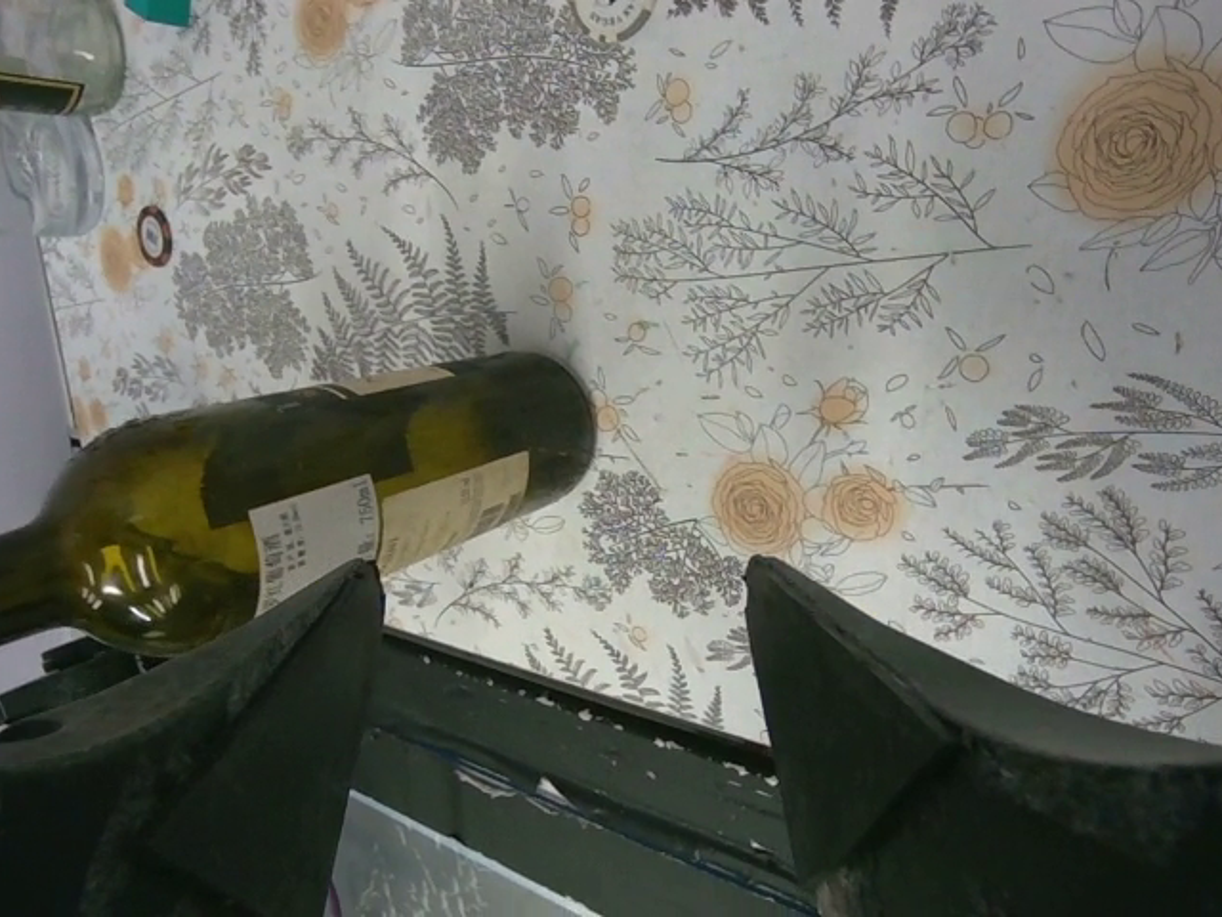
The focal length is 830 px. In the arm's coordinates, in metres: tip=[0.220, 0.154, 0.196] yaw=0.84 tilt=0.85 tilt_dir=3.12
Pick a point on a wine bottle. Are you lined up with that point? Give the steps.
Wine bottle: pixel (218, 501)
Going straight down, the gripper lands at: (886, 402)
Error right in the picture: about -0.128 m
Error up in the picture: about -0.013 m
Picture right, in the arm's axes = (cos(yaw), sin(yaw)) = (cos(0.84), sin(0.84)) = (0.667, 0.745)
Picture up, in the arm's axes = (-sin(yaw), cos(yaw)) = (-0.745, 0.667)
Move = error right * picture right + error up * picture up = -0.128 * (0.667, 0.745) + (-0.013) * (-0.745, 0.667) = (-0.076, -0.104) m
Goal = tip + move = (0.220, 0.154) + (-0.076, -0.104) = (0.144, 0.050) m
Length of the move = sqrt((-0.076)^2 + (-0.104)^2) = 0.129 m
Lined up (within 0.02 m)? 0.129 >= 0.02, so no
